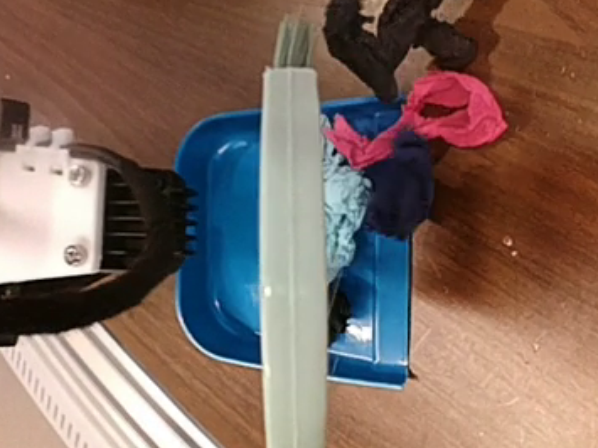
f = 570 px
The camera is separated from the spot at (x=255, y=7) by twenty-eight centimetres.
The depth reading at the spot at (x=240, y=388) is thirty centimetres.
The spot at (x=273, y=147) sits nine centimetres from the camera.
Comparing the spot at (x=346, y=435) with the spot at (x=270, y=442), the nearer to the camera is the spot at (x=270, y=442).
